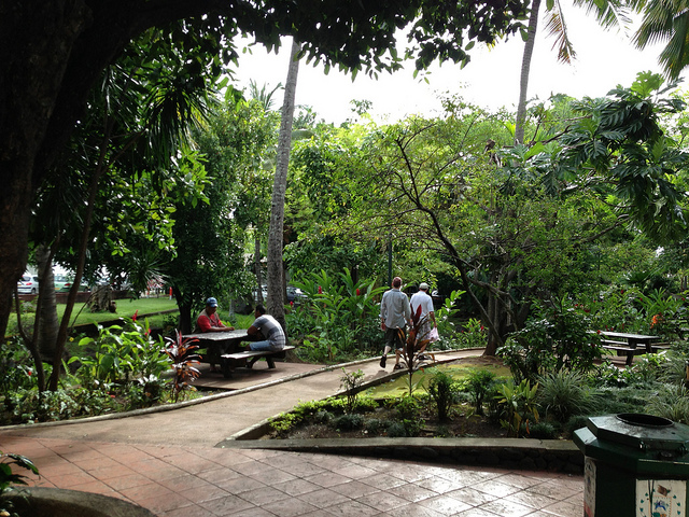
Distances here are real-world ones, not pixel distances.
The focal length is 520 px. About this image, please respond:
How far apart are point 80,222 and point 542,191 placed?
7432 mm

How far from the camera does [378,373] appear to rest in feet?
31.7

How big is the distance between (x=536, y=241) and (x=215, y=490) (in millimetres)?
7045

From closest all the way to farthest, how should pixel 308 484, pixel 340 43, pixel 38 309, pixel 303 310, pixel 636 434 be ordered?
pixel 636 434, pixel 308 484, pixel 340 43, pixel 38 309, pixel 303 310

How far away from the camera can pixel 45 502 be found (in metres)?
3.23

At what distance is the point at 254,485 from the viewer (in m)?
4.41

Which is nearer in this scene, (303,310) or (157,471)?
(157,471)

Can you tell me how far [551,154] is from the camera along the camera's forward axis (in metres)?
9.25

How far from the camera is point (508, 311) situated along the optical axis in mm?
9914

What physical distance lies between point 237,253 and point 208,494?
12593mm

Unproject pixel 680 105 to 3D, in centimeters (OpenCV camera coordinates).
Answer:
(574, -262, 891)

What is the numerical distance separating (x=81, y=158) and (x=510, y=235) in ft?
23.9

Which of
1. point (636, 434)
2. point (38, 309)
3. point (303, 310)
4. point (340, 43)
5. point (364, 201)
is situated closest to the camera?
point (636, 434)

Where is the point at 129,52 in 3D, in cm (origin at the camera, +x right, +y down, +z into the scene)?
(-239, -230, 581)

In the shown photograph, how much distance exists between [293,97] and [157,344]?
763cm

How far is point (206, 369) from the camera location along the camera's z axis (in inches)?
429

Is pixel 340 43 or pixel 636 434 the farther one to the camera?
pixel 340 43

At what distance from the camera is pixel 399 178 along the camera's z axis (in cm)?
875

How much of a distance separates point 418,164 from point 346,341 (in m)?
5.61

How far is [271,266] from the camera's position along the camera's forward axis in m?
13.4

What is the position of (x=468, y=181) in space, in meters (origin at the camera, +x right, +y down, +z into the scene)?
(2.26, -1.40, 9.46)

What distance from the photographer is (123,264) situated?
1197 cm
